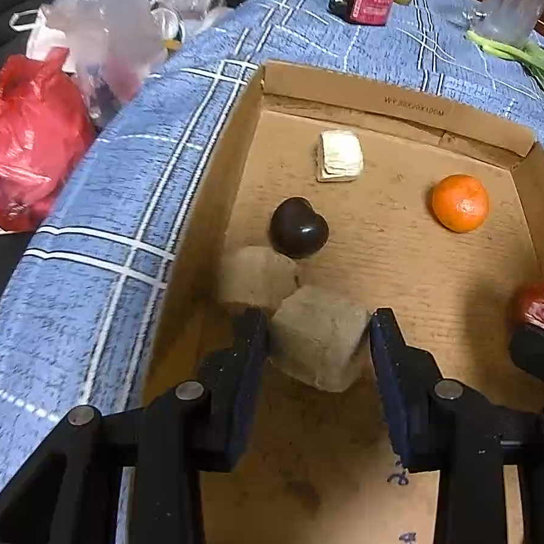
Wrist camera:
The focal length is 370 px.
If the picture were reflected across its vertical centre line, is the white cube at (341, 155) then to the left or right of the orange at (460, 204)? right
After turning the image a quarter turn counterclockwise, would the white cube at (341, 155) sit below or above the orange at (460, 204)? below
